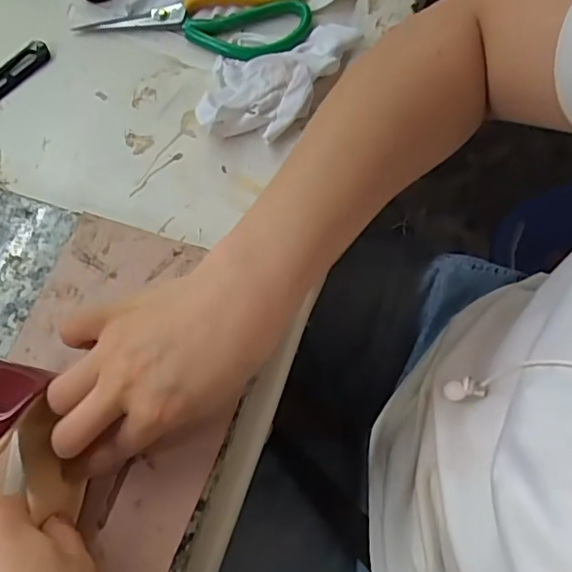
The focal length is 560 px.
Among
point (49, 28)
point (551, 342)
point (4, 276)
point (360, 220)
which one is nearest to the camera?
point (551, 342)

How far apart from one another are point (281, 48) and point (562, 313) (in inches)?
11.49

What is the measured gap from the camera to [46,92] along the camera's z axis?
439mm

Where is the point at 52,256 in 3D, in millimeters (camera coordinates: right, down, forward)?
(-157, -20, 365)

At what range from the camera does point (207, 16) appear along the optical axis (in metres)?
0.463

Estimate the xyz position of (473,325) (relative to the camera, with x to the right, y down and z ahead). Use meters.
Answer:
(0.132, 0.028, 0.420)

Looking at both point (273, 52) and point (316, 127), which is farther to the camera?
point (273, 52)

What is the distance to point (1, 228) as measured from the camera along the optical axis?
0.371 metres

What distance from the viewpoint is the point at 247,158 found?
16.69 inches

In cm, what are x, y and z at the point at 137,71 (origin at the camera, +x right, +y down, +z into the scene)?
(-12.0, -17.3, 44.4)

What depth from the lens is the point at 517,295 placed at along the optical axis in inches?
17.05

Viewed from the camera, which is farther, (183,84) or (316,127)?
(183,84)

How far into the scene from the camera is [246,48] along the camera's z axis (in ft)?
1.480

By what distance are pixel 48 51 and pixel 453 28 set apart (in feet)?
1.035

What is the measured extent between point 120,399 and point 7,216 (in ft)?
0.605

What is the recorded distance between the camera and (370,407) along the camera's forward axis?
478mm

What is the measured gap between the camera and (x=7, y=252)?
36.6 centimetres

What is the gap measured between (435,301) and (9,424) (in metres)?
0.346

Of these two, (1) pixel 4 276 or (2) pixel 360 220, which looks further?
(1) pixel 4 276

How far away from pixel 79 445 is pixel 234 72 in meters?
0.296

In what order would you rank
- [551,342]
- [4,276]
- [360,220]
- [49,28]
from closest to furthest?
[551,342], [360,220], [4,276], [49,28]

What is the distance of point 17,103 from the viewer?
432mm

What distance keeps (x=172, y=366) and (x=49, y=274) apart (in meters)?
0.145
